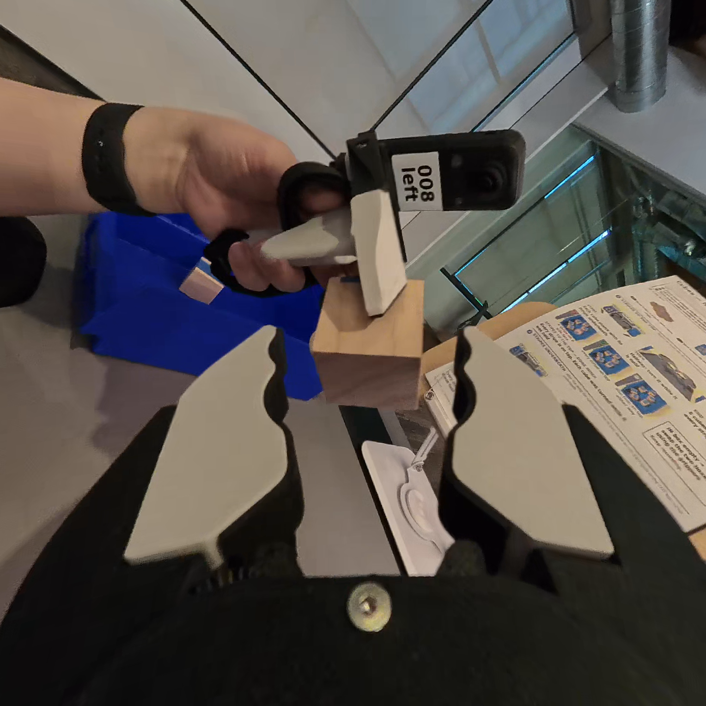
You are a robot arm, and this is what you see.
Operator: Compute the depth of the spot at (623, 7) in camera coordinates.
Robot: 2.14 m
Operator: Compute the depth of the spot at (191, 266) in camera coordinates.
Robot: 0.52 m
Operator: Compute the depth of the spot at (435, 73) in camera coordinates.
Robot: 2.73 m
